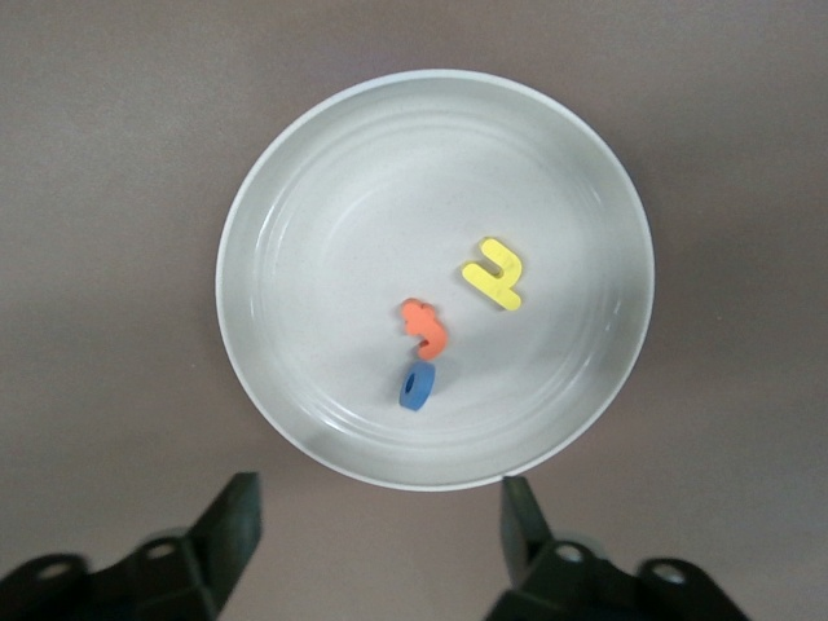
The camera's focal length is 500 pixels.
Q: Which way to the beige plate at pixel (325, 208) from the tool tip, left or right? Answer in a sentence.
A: Aligning the TCP with the beige plate at pixel (325, 208) requires a shift to the left.
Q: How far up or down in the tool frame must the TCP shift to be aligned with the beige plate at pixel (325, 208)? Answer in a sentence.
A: The gripper's vertical error to the beige plate at pixel (325, 208), expressed in its own frame, is 9.9 centimeters up.
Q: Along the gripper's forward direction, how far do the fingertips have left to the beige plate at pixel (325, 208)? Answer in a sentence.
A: Along the tool axis, the beige plate at pixel (325, 208) sits beyond the tool tip by 7.8 centimeters.
